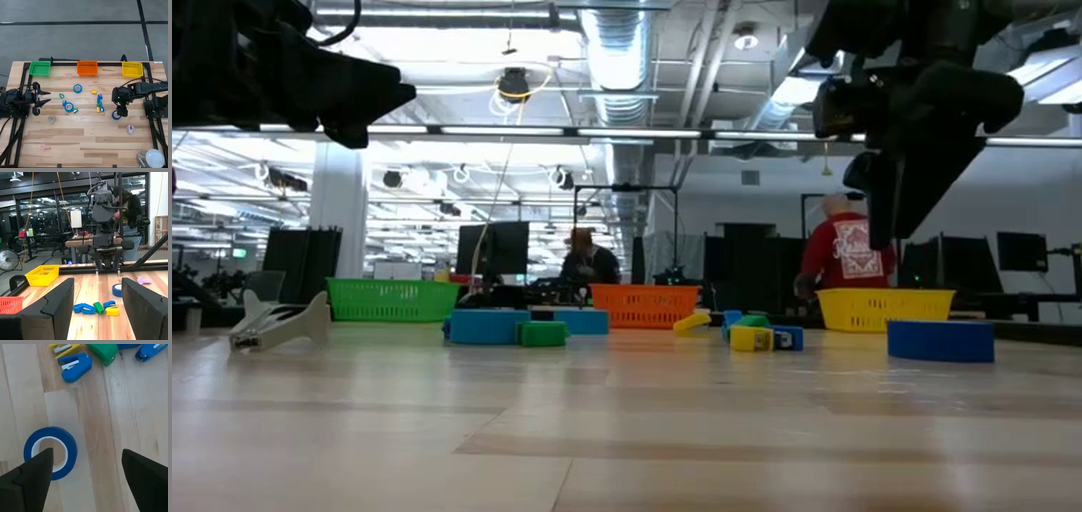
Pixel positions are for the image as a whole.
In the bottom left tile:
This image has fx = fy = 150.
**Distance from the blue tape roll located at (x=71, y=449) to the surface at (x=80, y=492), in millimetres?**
67 mm

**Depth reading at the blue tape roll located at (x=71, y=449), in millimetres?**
169 mm

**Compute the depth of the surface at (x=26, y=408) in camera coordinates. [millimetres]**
191 mm

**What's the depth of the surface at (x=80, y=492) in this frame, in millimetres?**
197 mm

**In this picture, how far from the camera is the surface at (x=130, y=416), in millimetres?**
191 mm

